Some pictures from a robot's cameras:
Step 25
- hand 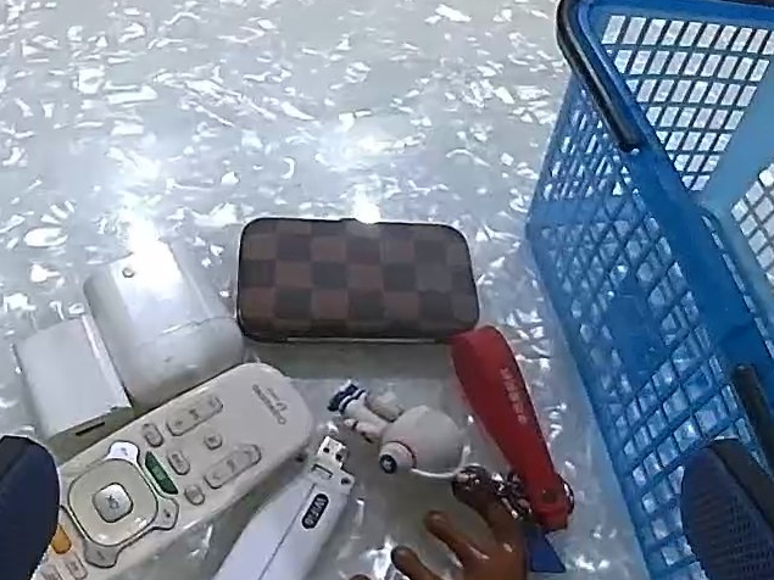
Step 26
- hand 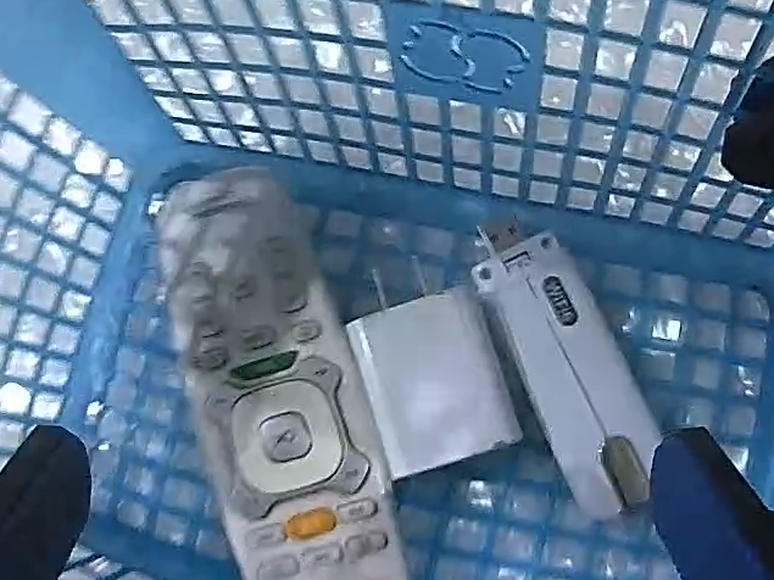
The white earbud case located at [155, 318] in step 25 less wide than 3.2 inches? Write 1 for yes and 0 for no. 1
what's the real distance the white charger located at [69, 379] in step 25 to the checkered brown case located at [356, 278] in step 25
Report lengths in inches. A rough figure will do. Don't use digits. Five inches.
